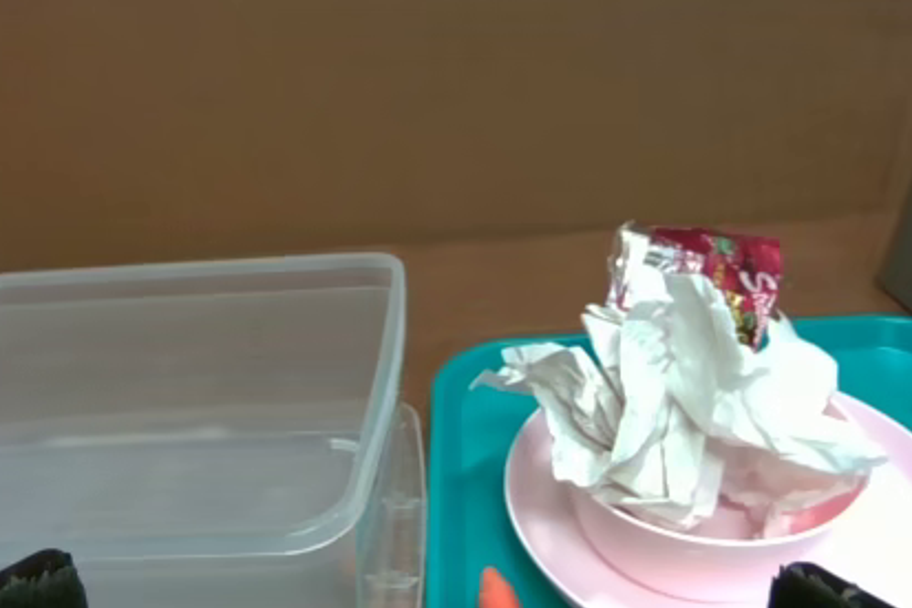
Q1. Lateral avoidance of the red snack wrapper: which direction should the gripper move?
A1. left

Q2. For a robot that picked up the pale pink plate @ (899,547), which way would it carry it to reach the red snack wrapper, left or right in the frame?
A2. left

